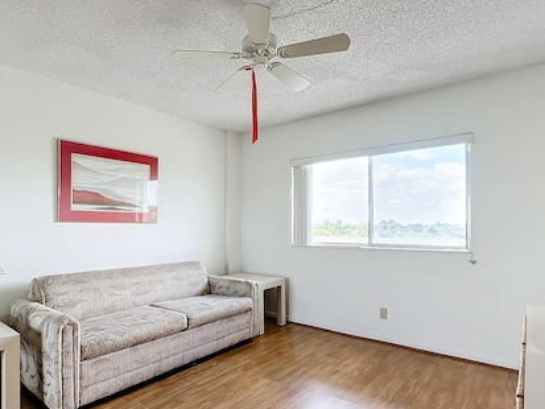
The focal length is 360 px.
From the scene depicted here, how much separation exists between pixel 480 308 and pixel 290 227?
2042 millimetres

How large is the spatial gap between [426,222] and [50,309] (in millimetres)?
3272

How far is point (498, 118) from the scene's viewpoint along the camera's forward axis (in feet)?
10.4

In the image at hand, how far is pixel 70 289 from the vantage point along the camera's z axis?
8.78 ft

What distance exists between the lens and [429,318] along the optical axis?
3.39 meters

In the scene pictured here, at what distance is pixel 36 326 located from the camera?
2.12 meters

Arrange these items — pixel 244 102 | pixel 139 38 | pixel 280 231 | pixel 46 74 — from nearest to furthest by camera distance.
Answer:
1. pixel 139 38
2. pixel 46 74
3. pixel 244 102
4. pixel 280 231

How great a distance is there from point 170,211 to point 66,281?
4.80 ft

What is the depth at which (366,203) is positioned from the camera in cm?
389

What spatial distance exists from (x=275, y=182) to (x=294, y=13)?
2491 mm

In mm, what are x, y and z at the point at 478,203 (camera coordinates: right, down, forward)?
(1731, 11, 3212)

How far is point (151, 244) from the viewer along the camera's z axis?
373 cm

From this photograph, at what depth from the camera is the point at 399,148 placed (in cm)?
362

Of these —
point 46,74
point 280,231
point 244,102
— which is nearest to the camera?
point 46,74

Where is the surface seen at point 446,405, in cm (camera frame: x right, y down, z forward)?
(114, 135, 239)

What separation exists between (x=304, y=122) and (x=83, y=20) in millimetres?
2645

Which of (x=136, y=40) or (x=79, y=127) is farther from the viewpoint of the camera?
(x=79, y=127)

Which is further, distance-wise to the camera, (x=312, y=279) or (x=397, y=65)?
(x=312, y=279)

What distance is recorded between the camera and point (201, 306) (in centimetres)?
315

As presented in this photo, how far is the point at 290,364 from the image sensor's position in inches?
117

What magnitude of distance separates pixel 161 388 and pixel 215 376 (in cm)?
43

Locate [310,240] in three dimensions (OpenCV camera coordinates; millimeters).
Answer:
(428, 445, 4240)

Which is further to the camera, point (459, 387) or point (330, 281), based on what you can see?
point (330, 281)
